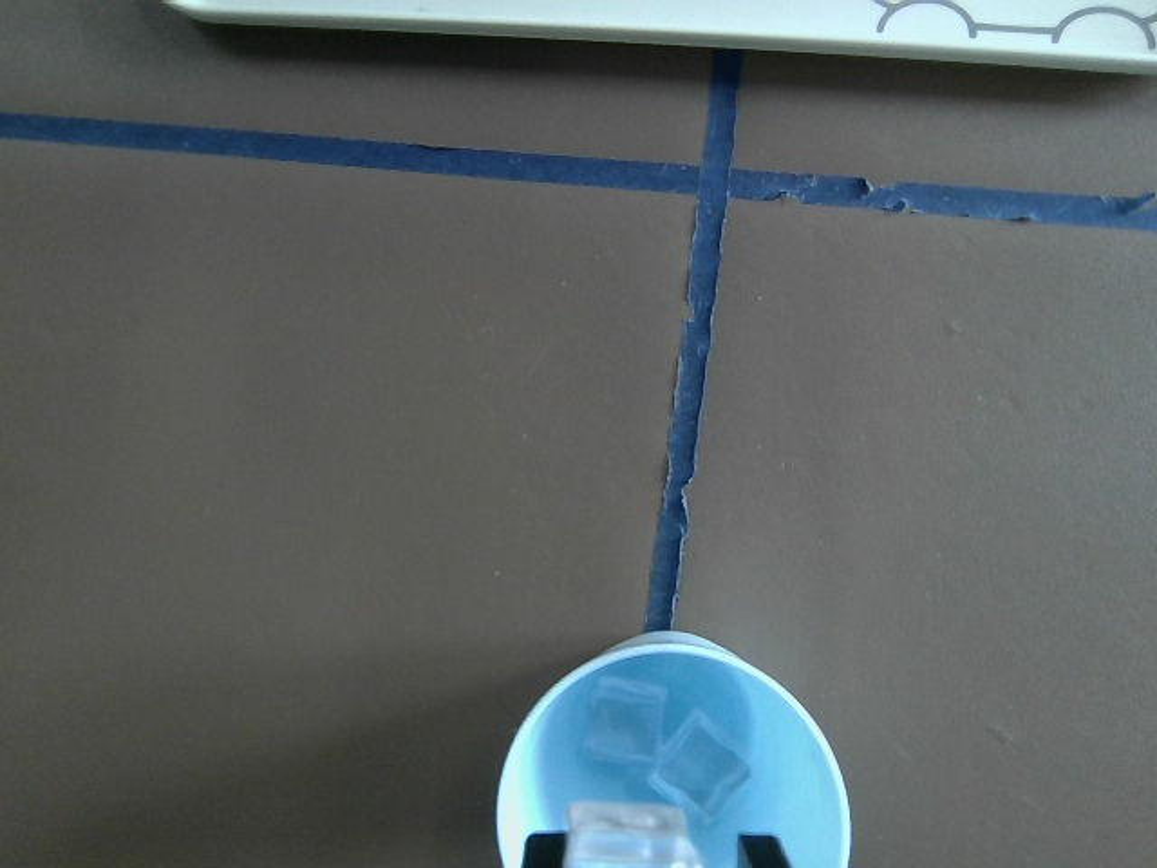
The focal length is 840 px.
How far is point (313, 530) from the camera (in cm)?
28.4
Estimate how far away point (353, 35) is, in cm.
29.5
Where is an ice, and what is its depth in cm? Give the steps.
Position in the image: (700, 769)
Opposite edges: (667, 741), (730, 795)
Size in pixels = sqrt((730 - 667)**2 + (795 - 741)**2) = 83 px
Physical size ~ 2.4 cm
Depth = focal length * physical size / size in pixels = 840 * 2.4 / 83 = 24.3 cm
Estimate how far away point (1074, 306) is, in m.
0.260
